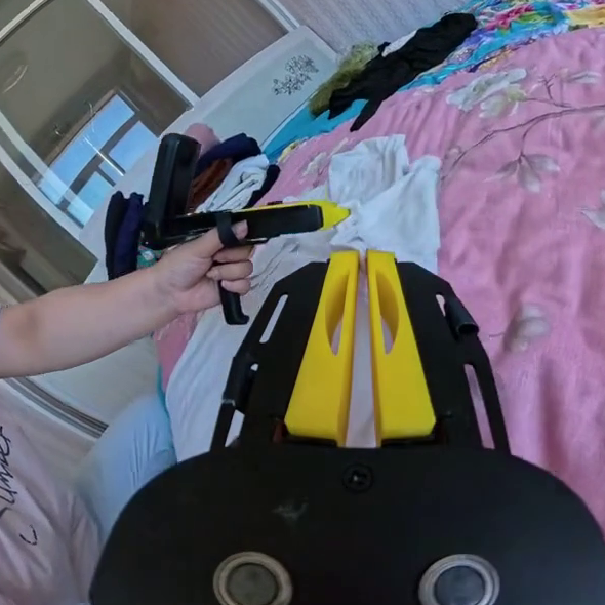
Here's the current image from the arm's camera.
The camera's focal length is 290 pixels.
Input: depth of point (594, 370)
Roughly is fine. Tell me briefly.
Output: The picture puts point (594, 370) at a depth of 9 cm.
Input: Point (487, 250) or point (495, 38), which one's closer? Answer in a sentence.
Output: Looking at point (495, 38) and point (487, 250), the camera sits closer to point (487, 250).
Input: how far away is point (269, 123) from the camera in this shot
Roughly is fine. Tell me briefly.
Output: The camera sees point (269, 123) at a depth of 136 cm.
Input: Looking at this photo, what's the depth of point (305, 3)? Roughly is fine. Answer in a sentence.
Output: Relative to the camera, point (305, 3) sits at a depth of 116 cm.
